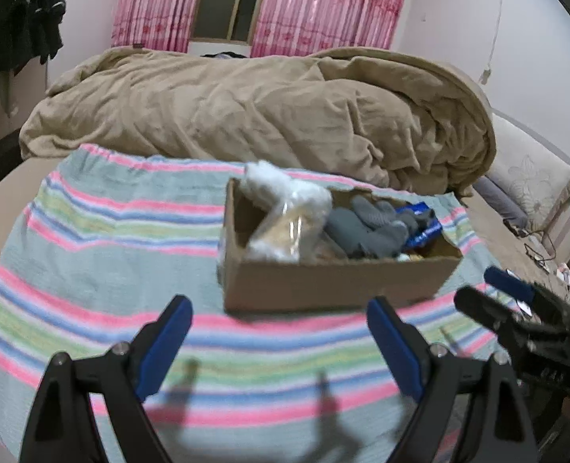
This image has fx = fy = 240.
1. Please identify which of the spot at pixel (450, 123) and the spot at pixel (246, 335) is nearest the camera.
the spot at pixel (246, 335)
2. From the camera, how far is the spot at pixel (386, 140)?
17.3 inches
3. If I'm looking through this camera, how far away is the spot at pixel (296, 188)?
7.8 inches
